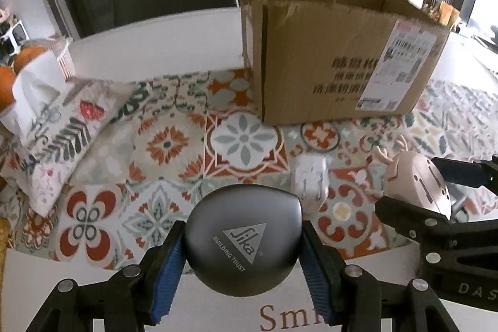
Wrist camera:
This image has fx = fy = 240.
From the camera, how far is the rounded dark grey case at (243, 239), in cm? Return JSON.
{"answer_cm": 9.8}
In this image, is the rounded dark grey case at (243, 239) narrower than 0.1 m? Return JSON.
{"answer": true}
